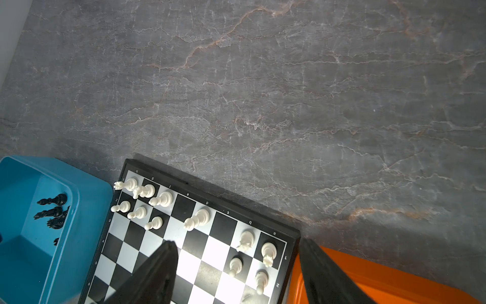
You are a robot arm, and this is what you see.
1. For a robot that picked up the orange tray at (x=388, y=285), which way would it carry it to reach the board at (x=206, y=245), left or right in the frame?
Left.
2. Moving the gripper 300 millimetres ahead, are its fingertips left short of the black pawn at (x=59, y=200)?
No.
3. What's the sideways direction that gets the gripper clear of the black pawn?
Right.
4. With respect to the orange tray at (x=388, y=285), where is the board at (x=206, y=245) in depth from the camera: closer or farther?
Farther.
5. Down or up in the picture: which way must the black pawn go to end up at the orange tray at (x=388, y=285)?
Down.
